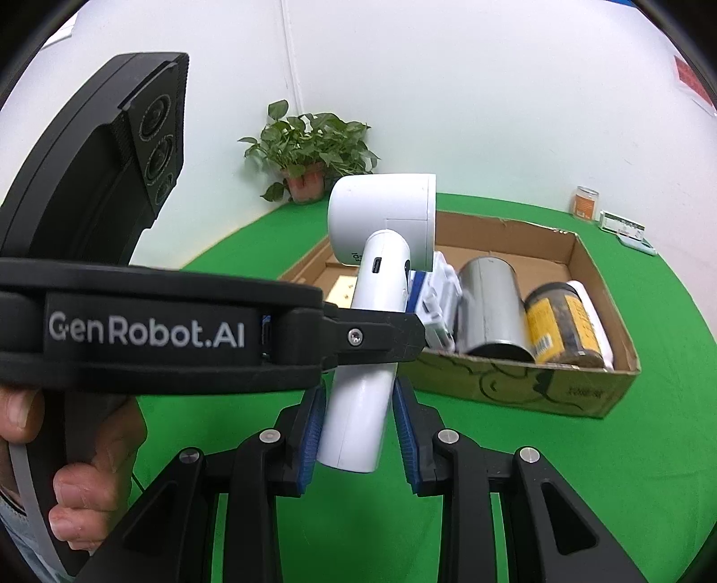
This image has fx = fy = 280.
The estimated depth of the surface at column 344, row 423 from the camera is 0.09 metres.
The camera sees the surface at column 487, row 390 at a depth of 0.22 metres.
The photo places the surface at column 481, row 425 at a depth of 0.23 metres.
